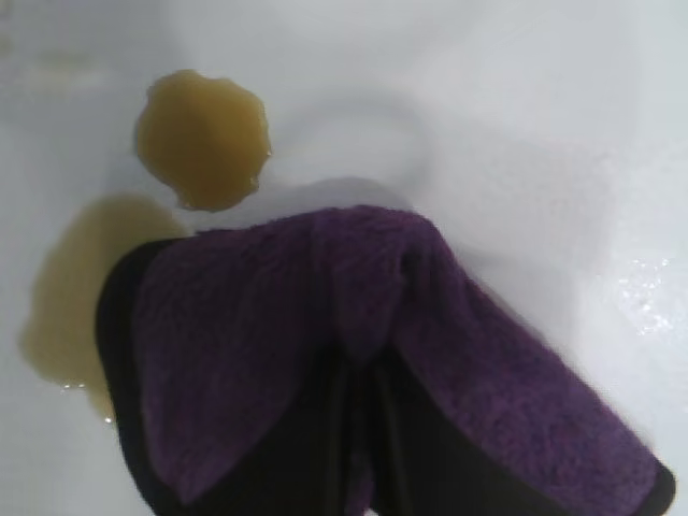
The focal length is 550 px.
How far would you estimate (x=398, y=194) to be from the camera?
0.429 ft

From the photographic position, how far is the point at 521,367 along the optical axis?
0.431ft

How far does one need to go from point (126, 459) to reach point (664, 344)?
0.455ft

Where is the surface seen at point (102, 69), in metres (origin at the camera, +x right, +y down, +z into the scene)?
(-0.056, -0.041, 0.128)

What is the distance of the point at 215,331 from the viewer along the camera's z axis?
0.131 metres

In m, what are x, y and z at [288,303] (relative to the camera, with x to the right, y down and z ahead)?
(-0.013, 0.013, 0.125)

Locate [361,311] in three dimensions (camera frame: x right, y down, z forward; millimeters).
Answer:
(3, 14, 118)

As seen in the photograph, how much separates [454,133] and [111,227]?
0.280ft

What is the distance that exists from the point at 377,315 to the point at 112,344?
0.226ft

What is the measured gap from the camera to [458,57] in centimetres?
12.4

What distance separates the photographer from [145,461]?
141 mm

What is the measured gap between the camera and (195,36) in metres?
0.125

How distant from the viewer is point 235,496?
0.067 m

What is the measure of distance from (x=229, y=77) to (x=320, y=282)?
5.1cm

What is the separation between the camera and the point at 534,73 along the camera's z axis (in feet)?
0.409

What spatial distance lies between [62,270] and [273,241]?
0.181ft

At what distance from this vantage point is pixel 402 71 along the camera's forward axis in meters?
0.125
